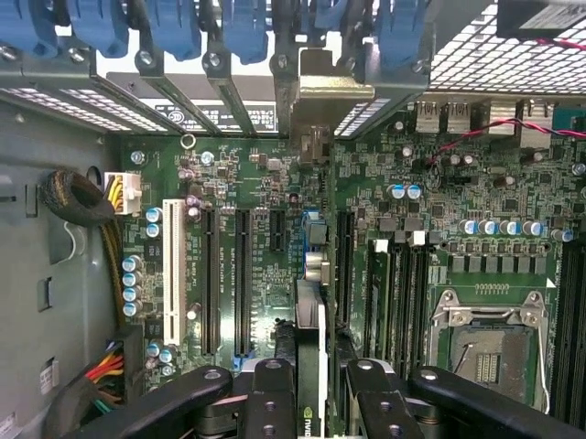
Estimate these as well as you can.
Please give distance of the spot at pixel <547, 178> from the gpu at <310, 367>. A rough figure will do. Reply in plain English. Just about 19cm.
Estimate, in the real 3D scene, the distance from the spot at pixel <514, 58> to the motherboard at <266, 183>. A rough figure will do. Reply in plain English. 14cm or so.
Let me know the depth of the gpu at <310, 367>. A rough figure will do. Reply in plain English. It's 13cm away.
